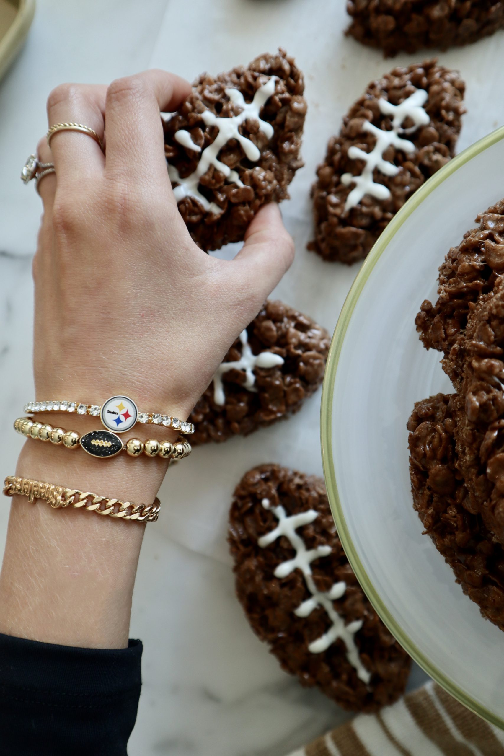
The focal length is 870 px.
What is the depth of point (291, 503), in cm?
36.2
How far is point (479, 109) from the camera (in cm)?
38.2
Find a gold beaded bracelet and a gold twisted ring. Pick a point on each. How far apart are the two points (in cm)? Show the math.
Gold beaded bracelet: at (102, 441), depth ≈ 27.4 cm
Gold twisted ring: at (73, 129), depth ≈ 29.7 cm
Gap in the image plane ≈ 10.5 cm
Depth gap = 29.7 - 27.4 = 2.3 cm
Distance = √(gap in the image plane² + depth gap²) = √(10.5² + 2.3²) = 10.7 cm
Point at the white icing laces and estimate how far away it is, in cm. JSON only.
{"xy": [316, 596], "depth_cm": 35.4}
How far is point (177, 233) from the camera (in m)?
0.285
